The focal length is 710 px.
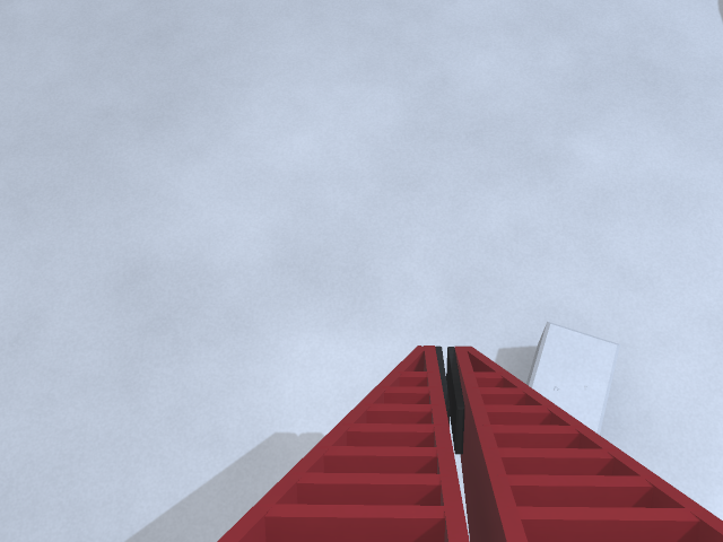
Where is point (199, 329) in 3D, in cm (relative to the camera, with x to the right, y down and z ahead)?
(-4.4, 1.6, 19.6)

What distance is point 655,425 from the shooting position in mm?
176

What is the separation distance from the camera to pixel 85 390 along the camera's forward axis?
0.19 metres

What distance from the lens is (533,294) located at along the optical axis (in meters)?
0.20

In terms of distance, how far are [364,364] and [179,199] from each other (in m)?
0.08

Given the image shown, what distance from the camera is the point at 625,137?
22.1cm

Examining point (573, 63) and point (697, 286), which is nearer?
point (697, 286)

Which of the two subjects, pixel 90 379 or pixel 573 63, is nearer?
pixel 90 379

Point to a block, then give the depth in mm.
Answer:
[574, 372], 167 mm

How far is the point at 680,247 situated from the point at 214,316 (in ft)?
0.44

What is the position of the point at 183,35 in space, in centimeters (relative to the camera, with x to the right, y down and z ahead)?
(-6.2, -8.2, 25.2)

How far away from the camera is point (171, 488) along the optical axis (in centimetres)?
17.5

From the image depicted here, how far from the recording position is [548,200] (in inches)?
8.31

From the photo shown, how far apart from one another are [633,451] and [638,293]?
1.77 inches

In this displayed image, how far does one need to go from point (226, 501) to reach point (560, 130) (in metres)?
0.15

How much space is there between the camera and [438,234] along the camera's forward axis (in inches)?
8.15

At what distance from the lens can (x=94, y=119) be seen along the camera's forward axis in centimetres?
23.5

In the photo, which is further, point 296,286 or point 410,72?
point 410,72
